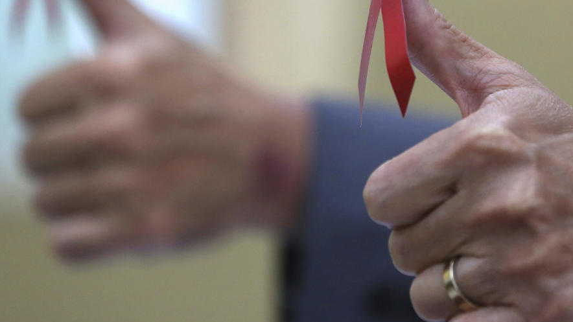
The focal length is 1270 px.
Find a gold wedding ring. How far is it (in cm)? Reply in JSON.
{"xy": [455, 288], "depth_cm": 47.1}
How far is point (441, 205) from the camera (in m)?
0.479
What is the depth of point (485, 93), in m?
0.466
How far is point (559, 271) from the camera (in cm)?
45.3
